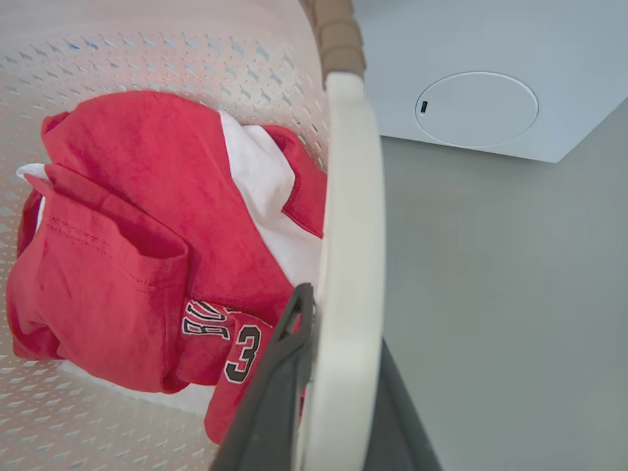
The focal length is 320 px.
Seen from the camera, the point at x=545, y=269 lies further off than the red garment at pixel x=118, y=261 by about 18.2 cm.
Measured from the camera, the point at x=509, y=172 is 37.8 cm away.
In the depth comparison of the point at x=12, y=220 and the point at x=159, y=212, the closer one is the point at x=159, y=212.
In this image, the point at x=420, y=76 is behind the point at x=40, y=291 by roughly 10.3 cm.
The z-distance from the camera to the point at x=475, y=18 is 21.6 cm.
